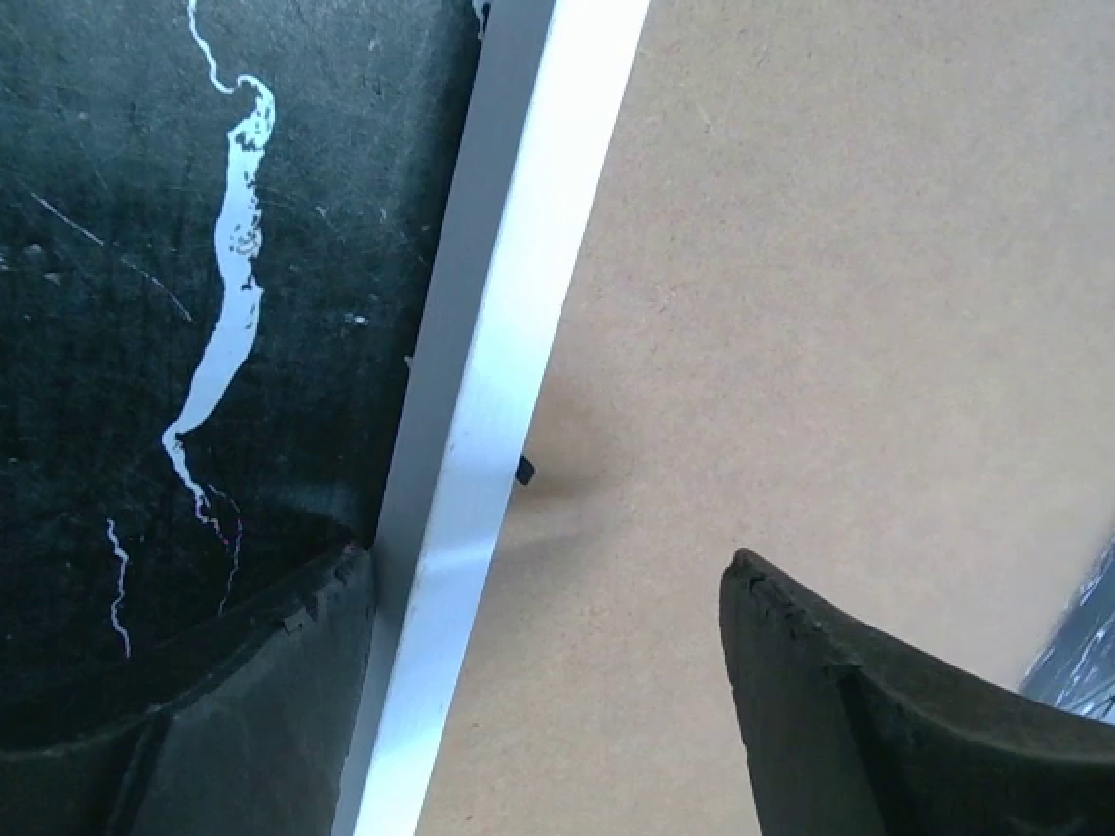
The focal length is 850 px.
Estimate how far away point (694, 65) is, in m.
0.125
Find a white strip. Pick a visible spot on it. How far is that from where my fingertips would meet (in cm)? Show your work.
Where the fingertips would meet: at (542, 559), depth ≈ 14.9 cm
White strip: at (562, 36), depth ≈ 10.9 cm
Forward = object depth − fingertip depth = 10.9 − 14.9 = -4.0 cm
Right of the fingertips ≈ 0.3 cm
Down from the fingertips ≈ -7.2 cm
Total distance = √(forward² + right² + down²) = √((-4.0)² + 0.3² + (-7.2)²) = 8.2 cm
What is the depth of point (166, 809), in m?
0.071
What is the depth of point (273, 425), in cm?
12.6
